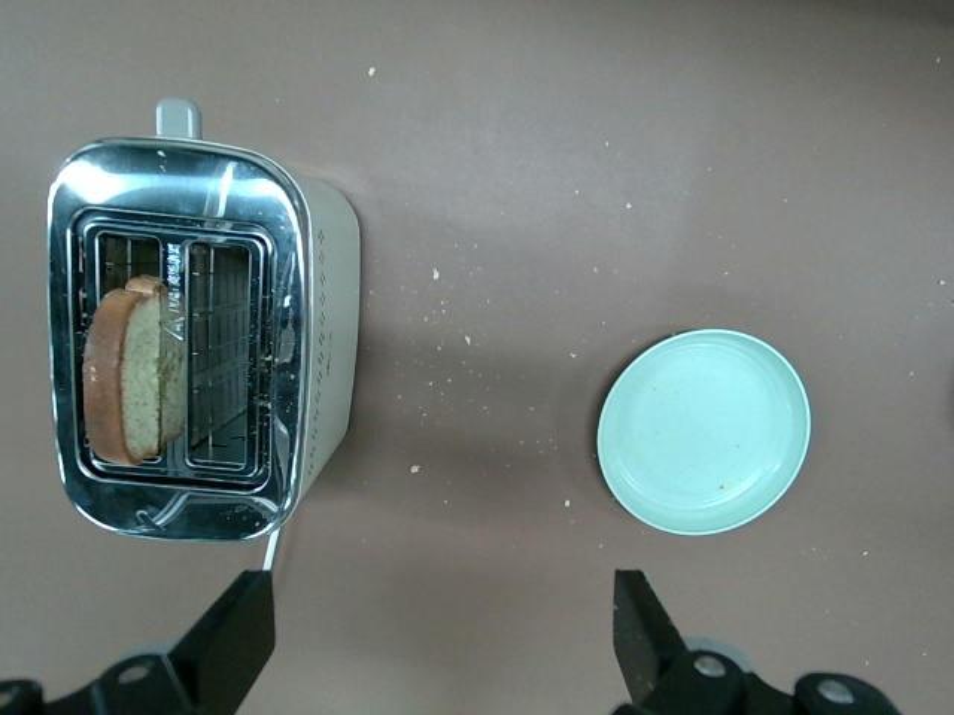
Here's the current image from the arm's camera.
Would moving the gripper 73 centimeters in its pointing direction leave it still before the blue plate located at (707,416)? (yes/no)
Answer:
no
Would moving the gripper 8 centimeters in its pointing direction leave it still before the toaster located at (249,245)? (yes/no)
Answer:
yes
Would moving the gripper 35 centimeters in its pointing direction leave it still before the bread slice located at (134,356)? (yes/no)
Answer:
no
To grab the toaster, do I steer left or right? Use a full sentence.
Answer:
The lateral correction needed for the toaster is to the left.
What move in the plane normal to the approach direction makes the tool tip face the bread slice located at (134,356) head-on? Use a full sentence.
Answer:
For a straight-on approach to the bread slice located at (134,356), shift the end effector 17.8 centimeters to the left and 5.3 centimeters up.
